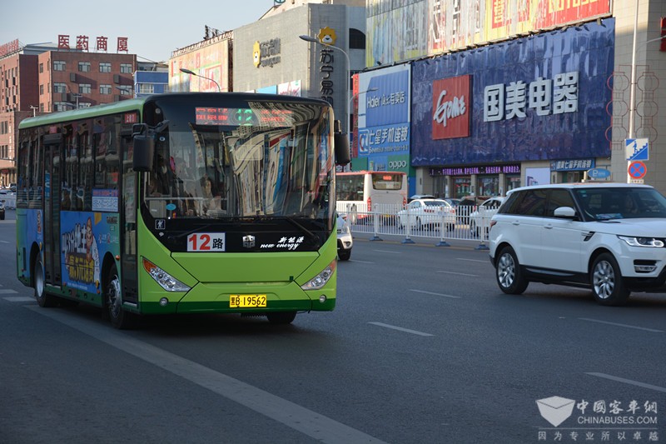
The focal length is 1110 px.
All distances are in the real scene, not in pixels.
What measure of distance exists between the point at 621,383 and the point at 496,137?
192 feet

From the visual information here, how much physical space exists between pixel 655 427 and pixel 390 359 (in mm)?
3640

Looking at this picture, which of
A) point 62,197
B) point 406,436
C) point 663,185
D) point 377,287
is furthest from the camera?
point 663,185

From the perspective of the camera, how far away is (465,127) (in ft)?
230

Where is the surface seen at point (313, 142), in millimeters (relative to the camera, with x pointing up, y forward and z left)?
(905, 12531, 221)

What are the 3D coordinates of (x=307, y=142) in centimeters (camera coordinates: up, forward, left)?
(89, 1249, 29)

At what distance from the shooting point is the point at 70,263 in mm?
14562

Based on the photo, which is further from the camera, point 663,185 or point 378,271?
point 663,185

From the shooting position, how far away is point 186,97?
12164 millimetres

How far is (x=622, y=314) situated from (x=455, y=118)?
57.1 metres

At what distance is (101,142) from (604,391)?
7.20 meters

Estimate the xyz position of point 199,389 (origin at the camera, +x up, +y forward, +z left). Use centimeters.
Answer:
(-133, 881, 106)

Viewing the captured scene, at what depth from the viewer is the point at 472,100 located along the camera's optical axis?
2739 inches

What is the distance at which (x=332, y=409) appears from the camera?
7914 mm

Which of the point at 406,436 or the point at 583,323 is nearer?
the point at 406,436

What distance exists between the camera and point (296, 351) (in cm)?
1112

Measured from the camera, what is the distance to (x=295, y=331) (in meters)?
12.9

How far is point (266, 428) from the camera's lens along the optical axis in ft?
23.8

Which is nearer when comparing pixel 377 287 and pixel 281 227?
pixel 281 227

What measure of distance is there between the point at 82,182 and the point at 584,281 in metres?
7.49

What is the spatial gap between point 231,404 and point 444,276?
1437 cm

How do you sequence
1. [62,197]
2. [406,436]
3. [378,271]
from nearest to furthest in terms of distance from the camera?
[406,436], [62,197], [378,271]

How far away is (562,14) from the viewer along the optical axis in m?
59.5
